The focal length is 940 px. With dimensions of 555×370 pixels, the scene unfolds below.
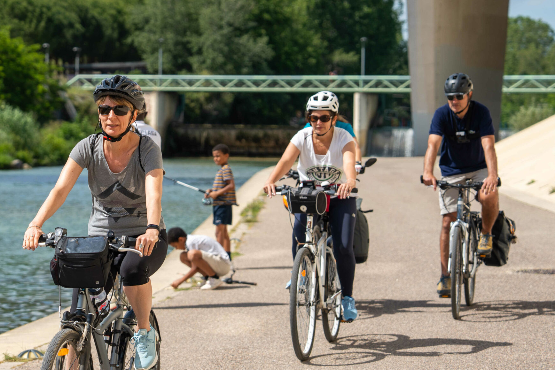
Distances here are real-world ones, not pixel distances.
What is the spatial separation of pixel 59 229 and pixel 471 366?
3.22 m

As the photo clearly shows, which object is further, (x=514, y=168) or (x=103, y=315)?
(x=514, y=168)

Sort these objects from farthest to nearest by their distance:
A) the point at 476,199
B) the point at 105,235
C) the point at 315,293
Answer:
the point at 476,199
the point at 315,293
the point at 105,235

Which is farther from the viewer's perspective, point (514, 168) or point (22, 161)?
point (22, 161)

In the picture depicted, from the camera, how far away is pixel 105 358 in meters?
4.16

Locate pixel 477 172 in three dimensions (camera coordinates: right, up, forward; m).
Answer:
(1.72, 0.10, 8.16)

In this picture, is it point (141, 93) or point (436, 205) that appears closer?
point (141, 93)

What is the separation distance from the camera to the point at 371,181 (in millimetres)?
28441

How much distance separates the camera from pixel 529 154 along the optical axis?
27.5m

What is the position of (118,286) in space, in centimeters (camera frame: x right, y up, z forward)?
(-73, -47, 426)

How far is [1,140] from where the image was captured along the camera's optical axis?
52.2 meters

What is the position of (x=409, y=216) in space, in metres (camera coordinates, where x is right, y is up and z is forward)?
(2.42, -0.58, 17.39)

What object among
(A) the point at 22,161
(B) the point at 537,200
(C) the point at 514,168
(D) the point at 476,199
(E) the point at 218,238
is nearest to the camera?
(D) the point at 476,199

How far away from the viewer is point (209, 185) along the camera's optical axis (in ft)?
124

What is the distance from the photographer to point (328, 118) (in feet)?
21.8

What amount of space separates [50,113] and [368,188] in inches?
1927

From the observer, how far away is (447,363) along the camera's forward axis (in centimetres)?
628

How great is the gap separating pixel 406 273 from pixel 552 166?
14116 millimetres

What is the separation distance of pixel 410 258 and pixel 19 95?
5983 centimetres

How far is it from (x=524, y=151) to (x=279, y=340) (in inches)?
905

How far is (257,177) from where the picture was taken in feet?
104

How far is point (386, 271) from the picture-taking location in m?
10.8

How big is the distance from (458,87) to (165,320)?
3.14 m
